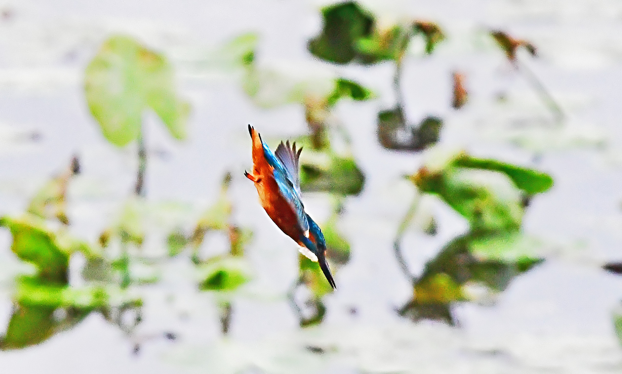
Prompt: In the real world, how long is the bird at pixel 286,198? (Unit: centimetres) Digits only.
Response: 16.5

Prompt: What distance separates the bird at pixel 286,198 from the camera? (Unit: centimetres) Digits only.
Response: 101.7

